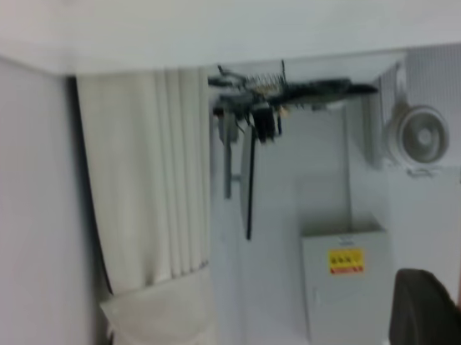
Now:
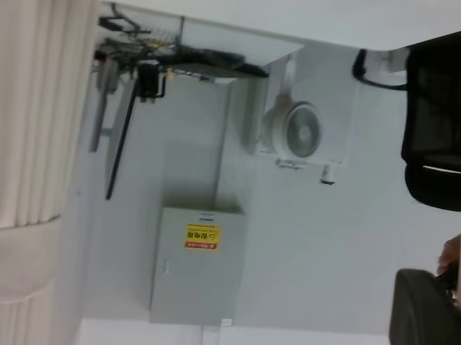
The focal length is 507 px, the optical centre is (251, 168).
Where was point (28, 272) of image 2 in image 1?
[190, 317]
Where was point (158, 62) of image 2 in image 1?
[269, 105]
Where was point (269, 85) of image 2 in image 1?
[382, 98]
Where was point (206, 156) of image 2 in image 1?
[334, 181]
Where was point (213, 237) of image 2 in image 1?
[357, 259]
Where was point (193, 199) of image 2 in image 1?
[329, 226]
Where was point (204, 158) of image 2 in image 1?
[332, 184]
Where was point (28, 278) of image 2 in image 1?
[191, 323]
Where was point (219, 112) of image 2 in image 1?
[337, 136]
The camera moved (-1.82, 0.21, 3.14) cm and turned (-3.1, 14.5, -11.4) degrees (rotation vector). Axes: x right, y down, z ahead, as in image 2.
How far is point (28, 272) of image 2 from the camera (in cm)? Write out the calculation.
Same point in image 1: (190, 317)
Lens distortion: small
With the camera's turn undone = (190, 317) rotated by (3.1, -14.5, 11.4) degrees = (27, 268)
Disparity in y = 268 - 272 = -4 px, too small to triangulate
Depth ≈ 70.6 cm
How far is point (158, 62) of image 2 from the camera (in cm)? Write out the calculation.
Same point in image 1: (269, 105)
Lens distortion: small
With the camera's turn undone = (269, 105) rotated by (3.1, -14.5, 11.4) degrees = (155, 67)
Disparity in y = 67 - 62 = 5 px, too small to triangulate
Depth ≈ 176.7 cm
